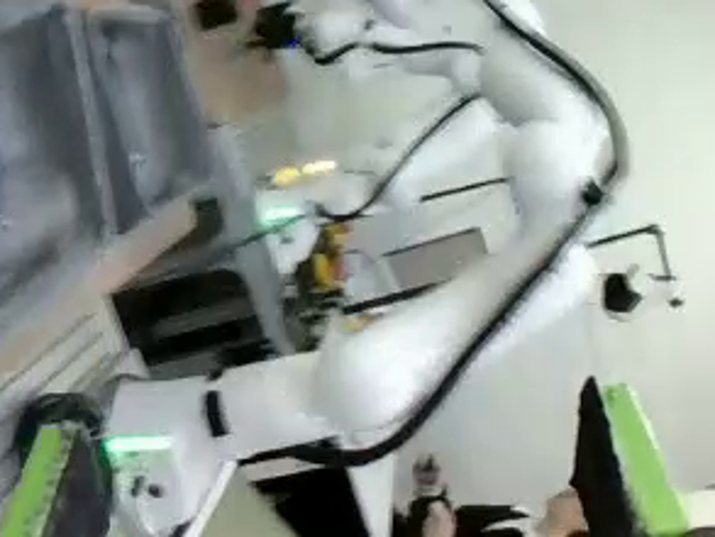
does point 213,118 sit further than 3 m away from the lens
no
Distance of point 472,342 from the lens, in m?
0.991 m
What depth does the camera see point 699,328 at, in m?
3.783 m
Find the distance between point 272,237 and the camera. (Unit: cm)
216.8 cm
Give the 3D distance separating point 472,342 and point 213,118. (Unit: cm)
124.7 cm
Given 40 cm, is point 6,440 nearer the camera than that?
no
